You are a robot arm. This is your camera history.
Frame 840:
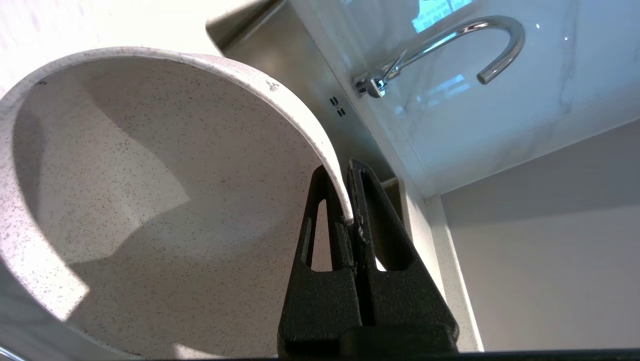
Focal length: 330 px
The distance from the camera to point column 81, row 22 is 24.0 centimetres.
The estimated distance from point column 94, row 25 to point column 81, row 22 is 1.0 centimetres.
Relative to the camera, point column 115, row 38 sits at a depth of 26.2 centimetres.
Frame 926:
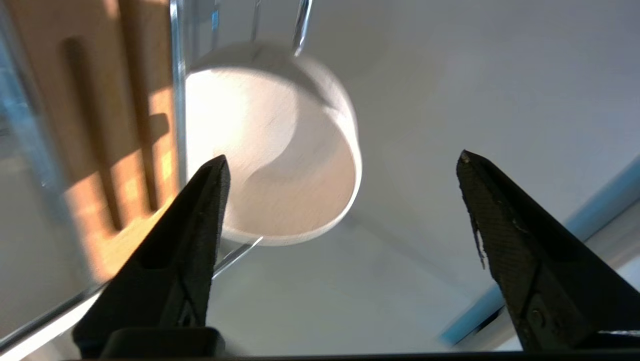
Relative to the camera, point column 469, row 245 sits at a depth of 30.0 centimetres.
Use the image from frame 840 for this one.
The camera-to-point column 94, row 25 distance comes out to 24.9 centimetres.
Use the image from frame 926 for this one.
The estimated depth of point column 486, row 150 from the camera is 25.3 centimetres.
